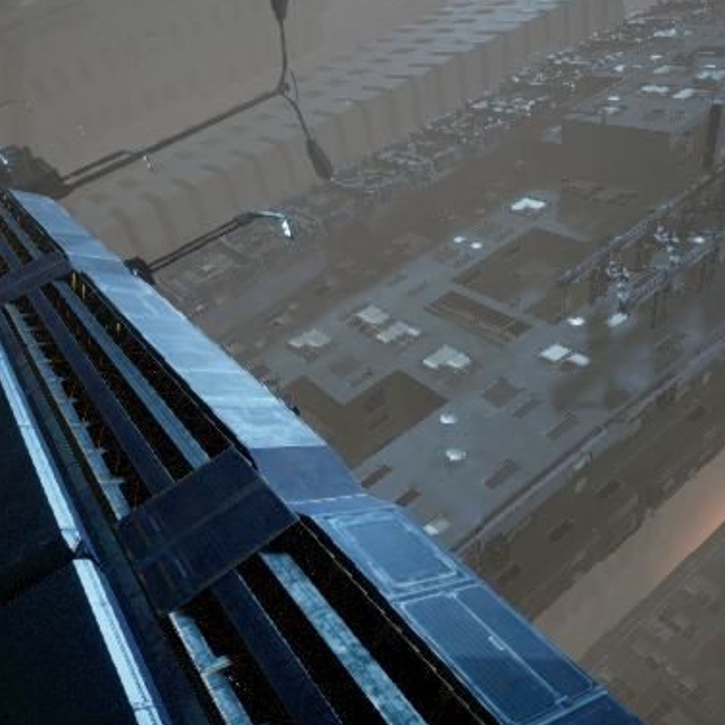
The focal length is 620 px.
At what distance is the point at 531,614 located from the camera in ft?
88.3

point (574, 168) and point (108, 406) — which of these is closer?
point (108, 406)

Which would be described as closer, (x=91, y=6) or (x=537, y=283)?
(x=537, y=283)

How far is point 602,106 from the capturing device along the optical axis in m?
36.5

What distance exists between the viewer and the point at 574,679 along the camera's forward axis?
394 centimetres

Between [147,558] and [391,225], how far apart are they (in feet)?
107

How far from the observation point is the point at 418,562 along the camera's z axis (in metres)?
4.50

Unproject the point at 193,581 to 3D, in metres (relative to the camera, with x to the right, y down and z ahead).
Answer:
(-1.18, 1.50, 4.15)

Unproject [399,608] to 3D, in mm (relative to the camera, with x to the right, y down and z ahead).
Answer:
(197, 1512, 3924)

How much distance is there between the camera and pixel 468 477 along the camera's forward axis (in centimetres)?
2191

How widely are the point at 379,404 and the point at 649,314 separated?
11.3 meters

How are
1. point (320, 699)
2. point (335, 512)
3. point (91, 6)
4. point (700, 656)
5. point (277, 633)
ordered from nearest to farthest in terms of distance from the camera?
point (320, 699), point (277, 633), point (335, 512), point (700, 656), point (91, 6)

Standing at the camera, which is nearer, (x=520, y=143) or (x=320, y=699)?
(x=320, y=699)

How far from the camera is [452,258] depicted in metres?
32.7

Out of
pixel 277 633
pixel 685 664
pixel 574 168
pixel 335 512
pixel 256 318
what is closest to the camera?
pixel 277 633

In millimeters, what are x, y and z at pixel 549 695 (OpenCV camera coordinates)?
(1010, 1860, 3719)

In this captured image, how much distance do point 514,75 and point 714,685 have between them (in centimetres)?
4193

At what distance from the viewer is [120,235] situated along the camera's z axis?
45.9m

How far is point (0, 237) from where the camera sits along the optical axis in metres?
10.0

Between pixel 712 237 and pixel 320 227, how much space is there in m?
17.3

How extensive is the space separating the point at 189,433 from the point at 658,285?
75.7 ft

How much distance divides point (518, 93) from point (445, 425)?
30827 mm

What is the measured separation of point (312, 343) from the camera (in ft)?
96.4
